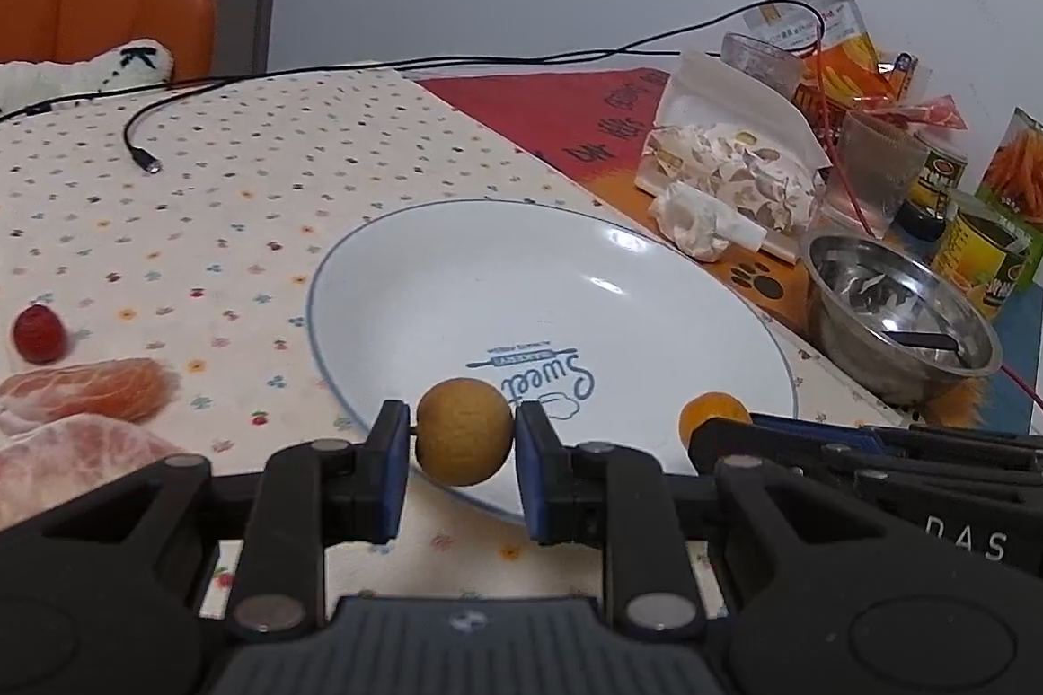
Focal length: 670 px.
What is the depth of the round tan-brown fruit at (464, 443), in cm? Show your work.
True size ≈ 2.7 cm
Opposite edges: (464, 377), (464, 488)
Size in pixels = 488 − 377 = 111 px
Distance = focal length × true size ÷ size in pixels = 670 × 2.7 ÷ 111 = 16.3 cm
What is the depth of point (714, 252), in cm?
42.1
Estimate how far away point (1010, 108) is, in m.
0.579
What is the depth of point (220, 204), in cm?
36.9
